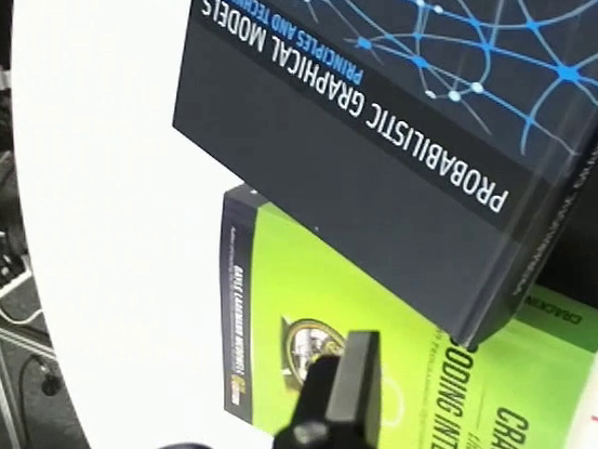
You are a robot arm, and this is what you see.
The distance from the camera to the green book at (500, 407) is 0.38 m.
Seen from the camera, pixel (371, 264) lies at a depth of 0.37 m.
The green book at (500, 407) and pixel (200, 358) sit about 0.31 m from each other.
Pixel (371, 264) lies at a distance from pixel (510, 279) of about 0.08 m.
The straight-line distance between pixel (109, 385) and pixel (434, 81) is 0.54 m.
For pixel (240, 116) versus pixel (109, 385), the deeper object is pixel (109, 385).
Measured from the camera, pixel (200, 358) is 0.63 m away.
